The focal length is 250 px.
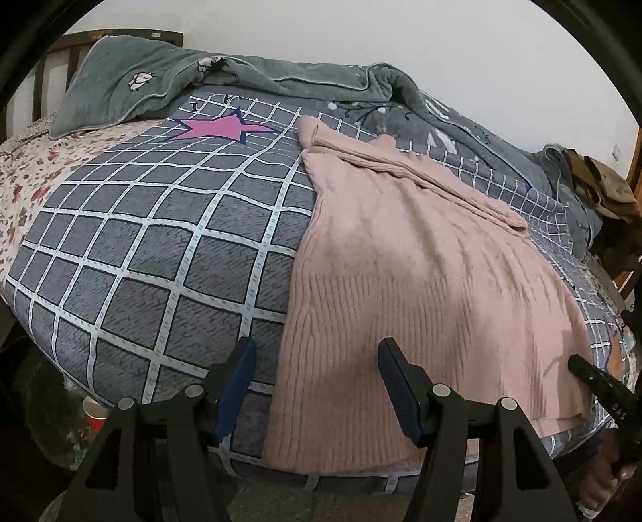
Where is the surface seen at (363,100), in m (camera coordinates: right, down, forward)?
(0.103, -0.402, 0.442)

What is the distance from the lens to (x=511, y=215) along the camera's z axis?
298mm

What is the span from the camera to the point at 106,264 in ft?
0.38

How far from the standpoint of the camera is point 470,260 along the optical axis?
0.15 metres

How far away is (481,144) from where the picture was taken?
0.46 m

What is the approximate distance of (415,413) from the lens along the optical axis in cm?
6.5

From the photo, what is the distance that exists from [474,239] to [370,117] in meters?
0.42

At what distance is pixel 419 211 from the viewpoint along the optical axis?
18.5cm

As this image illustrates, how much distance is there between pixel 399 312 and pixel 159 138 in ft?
1.19

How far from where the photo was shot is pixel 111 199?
0.14 m

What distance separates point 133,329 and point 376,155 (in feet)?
0.98

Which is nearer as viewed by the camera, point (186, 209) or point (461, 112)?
point (186, 209)

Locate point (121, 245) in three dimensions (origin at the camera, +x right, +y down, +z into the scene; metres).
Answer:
(-0.127, -0.022, 0.123)

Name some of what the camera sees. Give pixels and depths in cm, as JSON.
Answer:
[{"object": "rumpled grey quilt", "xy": [281, 80], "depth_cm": 40.5}, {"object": "pink star", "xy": [219, 129], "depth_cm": 29.9}]

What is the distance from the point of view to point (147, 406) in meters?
0.06

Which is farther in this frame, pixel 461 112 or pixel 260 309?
pixel 461 112

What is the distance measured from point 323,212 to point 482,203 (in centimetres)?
28.6

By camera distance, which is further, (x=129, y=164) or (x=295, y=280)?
(x=129, y=164)
